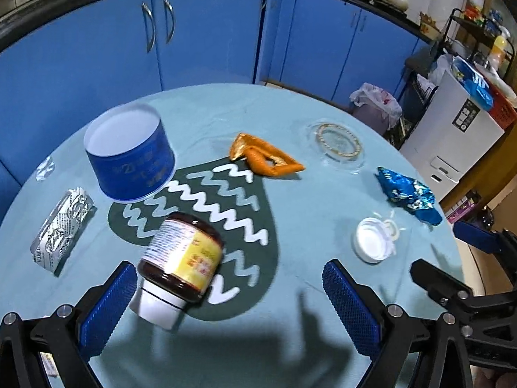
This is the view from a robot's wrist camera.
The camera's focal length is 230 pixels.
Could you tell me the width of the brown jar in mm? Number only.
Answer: 43
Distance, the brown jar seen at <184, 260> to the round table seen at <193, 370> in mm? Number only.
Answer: 80
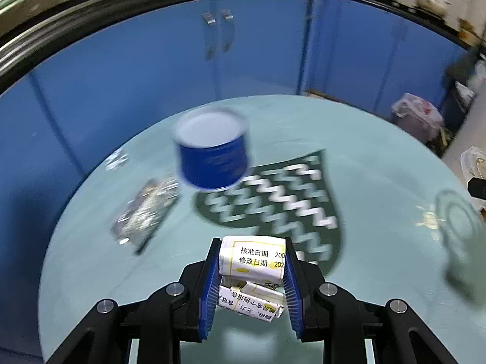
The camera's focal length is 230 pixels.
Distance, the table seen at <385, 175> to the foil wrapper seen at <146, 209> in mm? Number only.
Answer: 263
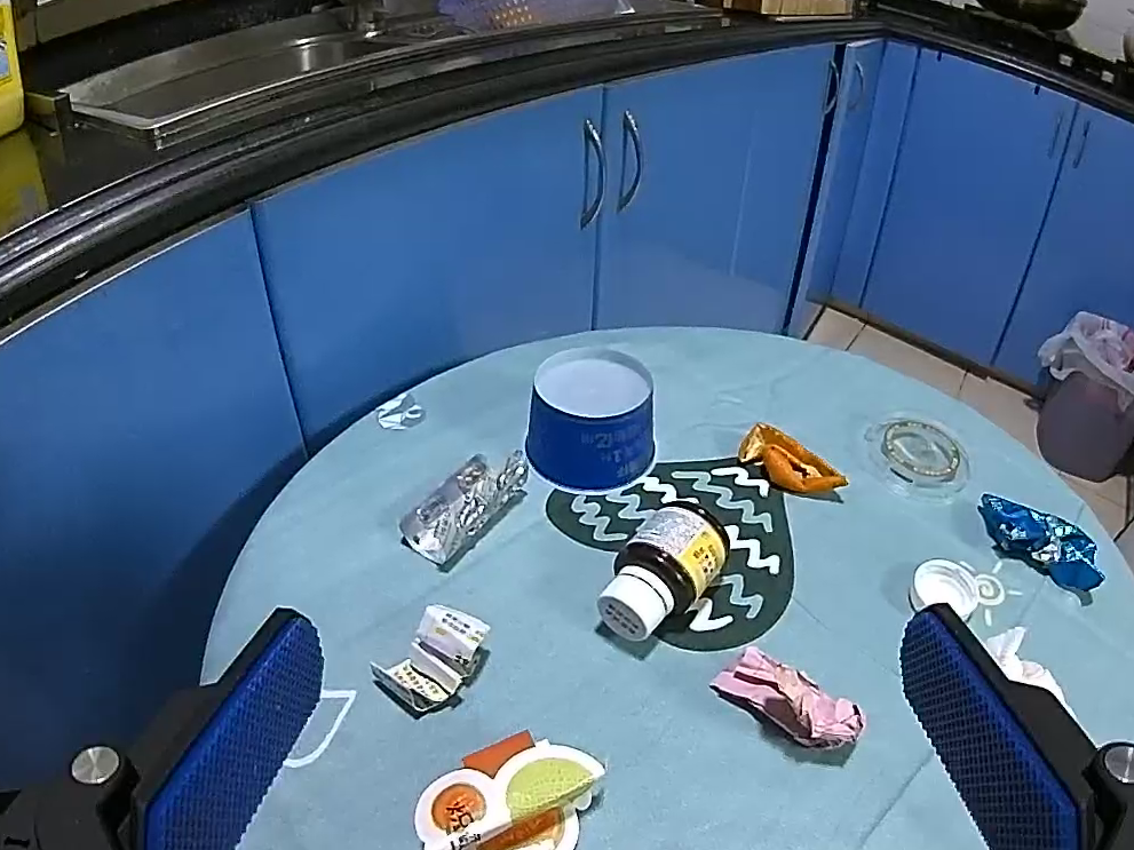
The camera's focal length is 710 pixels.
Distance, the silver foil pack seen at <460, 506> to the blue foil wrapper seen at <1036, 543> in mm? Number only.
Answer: 338
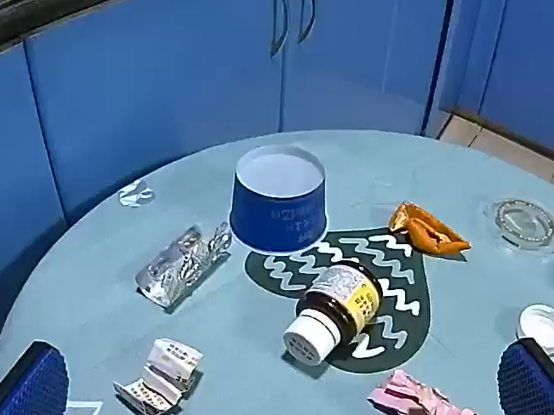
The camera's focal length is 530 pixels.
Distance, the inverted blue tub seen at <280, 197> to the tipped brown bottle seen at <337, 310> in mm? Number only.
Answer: 102
